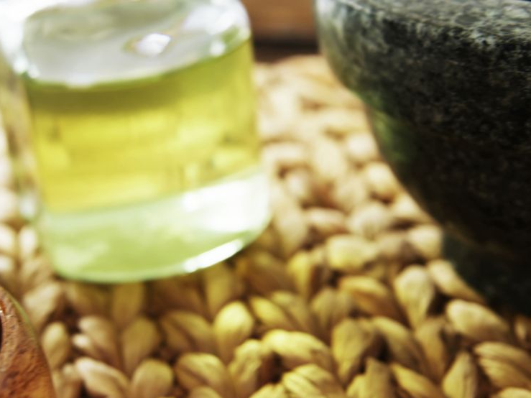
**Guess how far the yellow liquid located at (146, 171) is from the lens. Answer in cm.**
43 centimetres

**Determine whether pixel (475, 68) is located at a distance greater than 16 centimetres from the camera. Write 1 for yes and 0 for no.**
1

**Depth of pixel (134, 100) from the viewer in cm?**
42 centimetres

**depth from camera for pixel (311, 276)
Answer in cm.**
42 centimetres

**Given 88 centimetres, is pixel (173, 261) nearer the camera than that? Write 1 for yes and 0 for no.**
1

